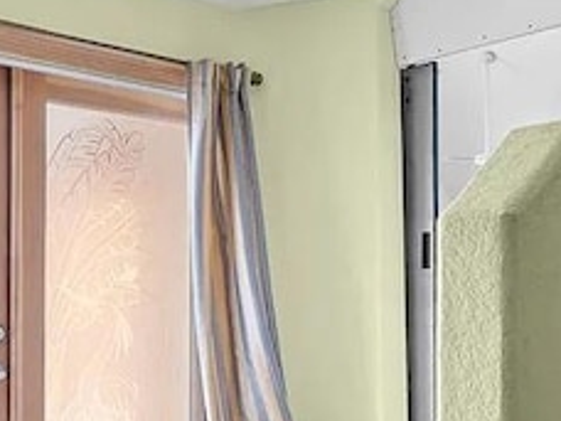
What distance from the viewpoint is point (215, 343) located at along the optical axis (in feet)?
10.8

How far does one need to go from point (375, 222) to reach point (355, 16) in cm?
86

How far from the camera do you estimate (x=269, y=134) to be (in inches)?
148

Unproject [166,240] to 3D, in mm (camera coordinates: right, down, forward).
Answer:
(-483, 127, 3492)

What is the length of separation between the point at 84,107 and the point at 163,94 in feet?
1.14

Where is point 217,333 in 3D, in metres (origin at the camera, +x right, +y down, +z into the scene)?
(-0.25, 0.49, 3.30)

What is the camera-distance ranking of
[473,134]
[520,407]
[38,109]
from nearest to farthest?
1. [520,407]
2. [38,109]
3. [473,134]

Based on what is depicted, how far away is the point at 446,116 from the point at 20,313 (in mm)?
2590

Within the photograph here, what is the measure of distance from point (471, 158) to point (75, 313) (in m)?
2.87

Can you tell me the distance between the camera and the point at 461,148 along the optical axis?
4.98 m

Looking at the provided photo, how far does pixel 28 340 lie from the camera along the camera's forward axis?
298cm

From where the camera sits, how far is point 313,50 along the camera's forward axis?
12.0ft

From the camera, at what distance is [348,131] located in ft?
11.7

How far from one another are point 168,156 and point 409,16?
1.15 metres

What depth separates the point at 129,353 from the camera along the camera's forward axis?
3.33 m

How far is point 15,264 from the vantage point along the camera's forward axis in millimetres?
2975

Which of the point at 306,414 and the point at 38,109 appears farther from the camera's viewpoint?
the point at 306,414

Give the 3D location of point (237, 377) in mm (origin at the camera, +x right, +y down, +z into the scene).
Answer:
(-176, 671, 3320)

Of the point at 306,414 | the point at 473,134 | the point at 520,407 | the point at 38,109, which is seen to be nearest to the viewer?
the point at 520,407

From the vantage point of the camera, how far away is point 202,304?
328 centimetres

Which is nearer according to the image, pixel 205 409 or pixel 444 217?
pixel 444 217

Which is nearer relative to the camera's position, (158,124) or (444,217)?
(444,217)

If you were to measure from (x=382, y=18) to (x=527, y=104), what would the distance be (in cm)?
282
